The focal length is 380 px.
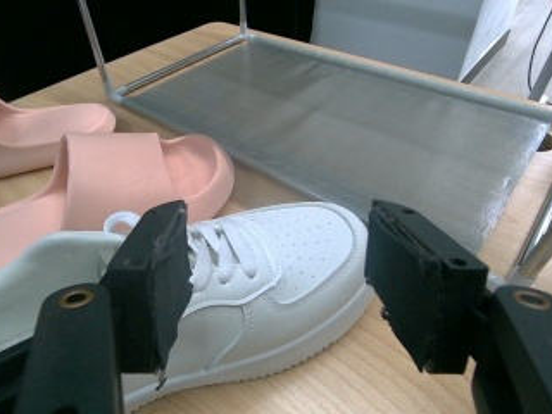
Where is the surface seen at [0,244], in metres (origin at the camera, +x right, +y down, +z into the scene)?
(-0.205, 0.028, 0.262)

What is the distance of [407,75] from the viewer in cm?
48.7

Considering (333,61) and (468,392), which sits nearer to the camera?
(468,392)

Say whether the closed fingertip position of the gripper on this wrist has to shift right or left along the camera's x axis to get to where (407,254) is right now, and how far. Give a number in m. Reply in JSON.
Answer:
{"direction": "right", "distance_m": 0.029}

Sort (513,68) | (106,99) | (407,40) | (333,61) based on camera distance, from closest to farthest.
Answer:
(106,99) < (333,61) < (407,40) < (513,68)

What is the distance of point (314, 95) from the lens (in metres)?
0.466

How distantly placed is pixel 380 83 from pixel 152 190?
336 millimetres

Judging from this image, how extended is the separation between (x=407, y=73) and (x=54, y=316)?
0.511 m

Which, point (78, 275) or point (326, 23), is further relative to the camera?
point (326, 23)

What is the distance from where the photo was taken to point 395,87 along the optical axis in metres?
0.475

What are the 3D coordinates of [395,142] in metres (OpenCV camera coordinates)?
(0.121, -0.066, 0.392)

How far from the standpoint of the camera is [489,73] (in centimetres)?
191.0

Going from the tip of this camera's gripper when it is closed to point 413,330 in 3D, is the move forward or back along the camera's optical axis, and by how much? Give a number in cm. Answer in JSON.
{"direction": "back", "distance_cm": 2.9}

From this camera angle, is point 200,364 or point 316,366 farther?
point 316,366

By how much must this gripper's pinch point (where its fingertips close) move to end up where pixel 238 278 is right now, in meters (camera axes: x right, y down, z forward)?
(-0.019, 0.030, 0.078)

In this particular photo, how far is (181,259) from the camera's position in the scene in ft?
0.296

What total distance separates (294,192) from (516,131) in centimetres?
24.5

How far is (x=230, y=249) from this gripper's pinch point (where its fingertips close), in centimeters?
9.5

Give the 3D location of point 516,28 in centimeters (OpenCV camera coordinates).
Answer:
(139.6, -104.1, 228.8)

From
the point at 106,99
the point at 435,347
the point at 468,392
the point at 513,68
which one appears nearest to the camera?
the point at 435,347

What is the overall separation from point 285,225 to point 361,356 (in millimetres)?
93

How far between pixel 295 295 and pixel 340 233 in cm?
5.1

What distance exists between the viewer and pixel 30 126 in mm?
399

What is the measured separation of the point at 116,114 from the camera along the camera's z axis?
45.2cm

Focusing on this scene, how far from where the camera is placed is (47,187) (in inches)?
11.71

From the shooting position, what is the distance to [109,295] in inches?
2.60
